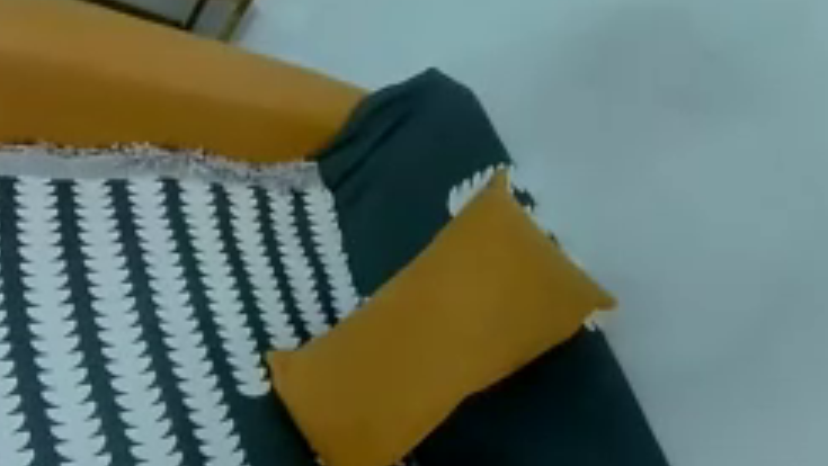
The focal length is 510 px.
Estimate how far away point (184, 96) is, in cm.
54.3
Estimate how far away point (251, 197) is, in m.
0.685
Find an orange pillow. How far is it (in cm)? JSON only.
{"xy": [491, 295], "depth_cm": 54.3}
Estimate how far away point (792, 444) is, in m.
0.528
